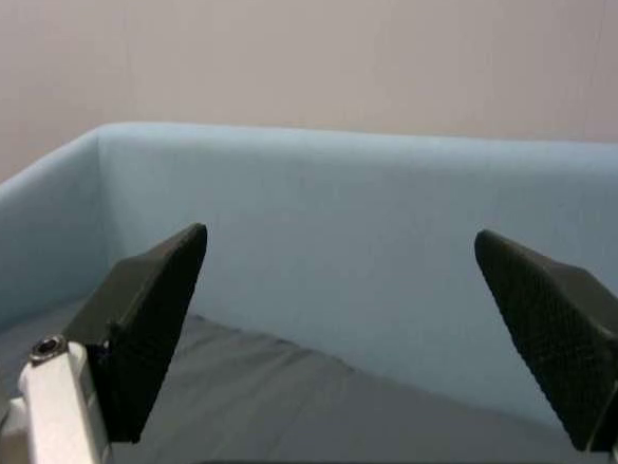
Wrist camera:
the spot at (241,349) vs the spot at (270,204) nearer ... the spot at (241,349)
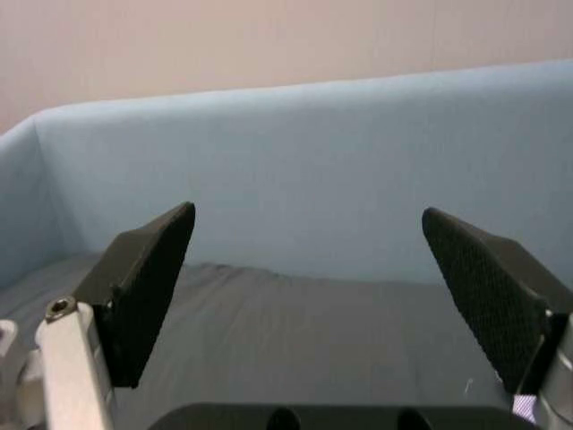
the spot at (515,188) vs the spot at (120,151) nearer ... the spot at (515,188)
